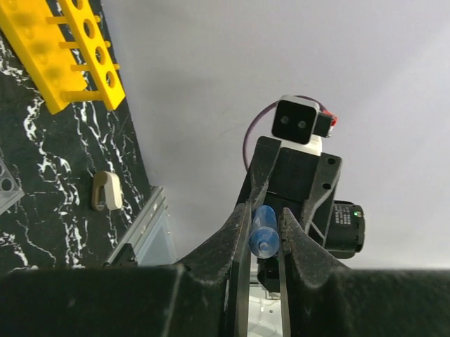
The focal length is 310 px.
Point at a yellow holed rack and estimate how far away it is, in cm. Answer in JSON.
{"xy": [63, 49], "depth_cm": 41.3}
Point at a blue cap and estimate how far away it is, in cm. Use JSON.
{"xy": [264, 234], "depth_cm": 11.6}
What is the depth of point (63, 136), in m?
0.43
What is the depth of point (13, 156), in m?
0.35
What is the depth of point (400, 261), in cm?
87.0
